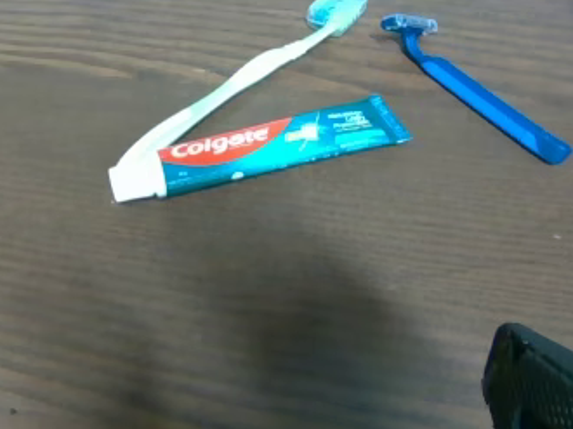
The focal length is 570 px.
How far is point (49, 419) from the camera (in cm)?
20.4
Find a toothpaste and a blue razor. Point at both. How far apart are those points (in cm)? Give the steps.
Toothpaste: pixel (346, 129), depth ≈ 27.5 cm
Blue razor: pixel (412, 26), depth ≈ 32.4 cm
Offset in the image plane ≈ 8.0 cm
Depth offset = 32.4 − 27.5 = 4.9 cm
Distance = √(offset in the image plane² + depth offset²) = √(8.0² + 4.9²) = 9.4 cm
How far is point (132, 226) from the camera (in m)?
0.257
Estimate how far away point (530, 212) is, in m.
0.253
